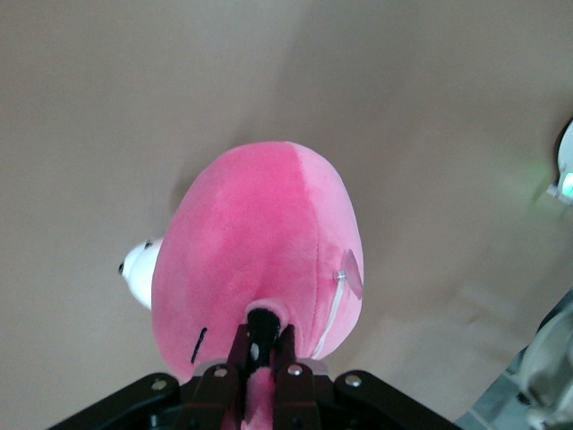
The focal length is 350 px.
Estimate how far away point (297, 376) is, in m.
0.114
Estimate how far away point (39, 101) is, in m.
0.465
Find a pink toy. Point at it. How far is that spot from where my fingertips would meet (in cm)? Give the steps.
Where the fingertips would meet: pixel (265, 342), depth ≈ 16.4 cm
Pink toy: pixel (261, 236), depth ≈ 16.8 cm
Ahead = object depth - fingertip depth = 16.8 - 16.4 = 0.4 cm
Right of the fingertips ≈ -0.2 cm
Down from the fingertips ≈ -5.0 cm
Total distance = √(ahead² + right² + down²) = √(0.4² + (-0.2)² + (-5.0)²) = 5.0 cm
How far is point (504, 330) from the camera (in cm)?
72.7
